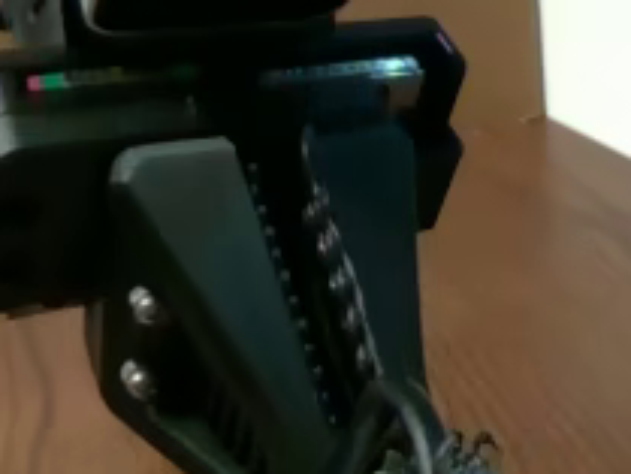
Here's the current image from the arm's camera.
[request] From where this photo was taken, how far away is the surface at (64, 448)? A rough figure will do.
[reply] 67 centimetres, roughly.
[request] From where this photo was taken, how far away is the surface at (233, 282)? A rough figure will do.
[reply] 15 centimetres, roughly.
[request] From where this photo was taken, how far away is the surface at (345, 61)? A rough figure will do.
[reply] 19 centimetres, roughly.
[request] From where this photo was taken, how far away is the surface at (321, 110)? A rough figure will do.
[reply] 18 centimetres, roughly.
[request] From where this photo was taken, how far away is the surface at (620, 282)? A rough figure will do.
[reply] 75 centimetres, roughly.
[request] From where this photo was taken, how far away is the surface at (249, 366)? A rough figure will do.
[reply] 15 centimetres, roughly.
